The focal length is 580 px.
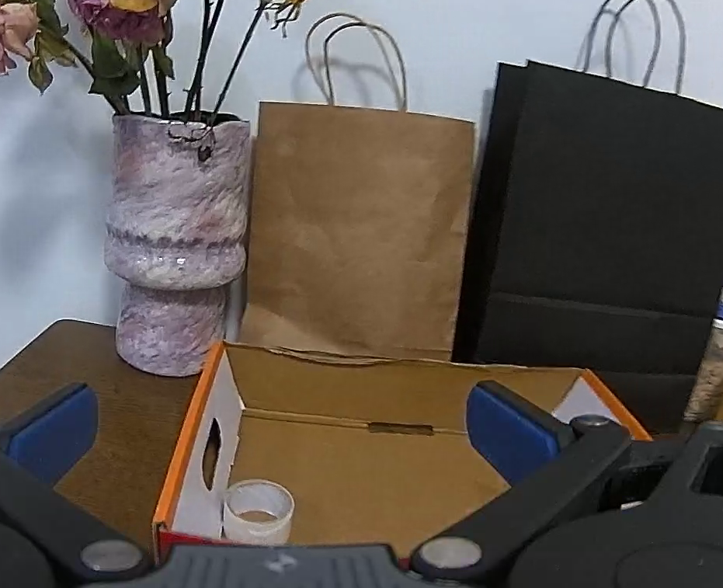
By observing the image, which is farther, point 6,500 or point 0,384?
point 0,384

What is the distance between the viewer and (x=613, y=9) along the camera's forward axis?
0.523 meters

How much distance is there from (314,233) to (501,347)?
201 millimetres

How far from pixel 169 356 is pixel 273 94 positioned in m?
0.277

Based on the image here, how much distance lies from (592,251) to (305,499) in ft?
1.052

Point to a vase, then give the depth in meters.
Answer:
(179, 246), 0.474 meters

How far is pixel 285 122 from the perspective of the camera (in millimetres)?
522

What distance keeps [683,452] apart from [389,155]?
456mm

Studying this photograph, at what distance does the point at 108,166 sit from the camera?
22.58 inches

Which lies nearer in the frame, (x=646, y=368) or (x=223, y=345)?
(x=223, y=345)

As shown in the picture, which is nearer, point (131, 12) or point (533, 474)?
point (533, 474)

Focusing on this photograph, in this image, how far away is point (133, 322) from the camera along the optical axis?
1.692 ft

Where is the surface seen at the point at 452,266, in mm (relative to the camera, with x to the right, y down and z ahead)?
(85, -25, 541)

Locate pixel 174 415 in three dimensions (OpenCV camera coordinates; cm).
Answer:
(-15.7, 10.6, 47.0)

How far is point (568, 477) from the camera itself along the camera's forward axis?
0.083 meters

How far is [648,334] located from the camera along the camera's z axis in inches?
20.25

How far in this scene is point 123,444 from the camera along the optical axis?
1.364 ft

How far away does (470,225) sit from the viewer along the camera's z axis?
57.6cm
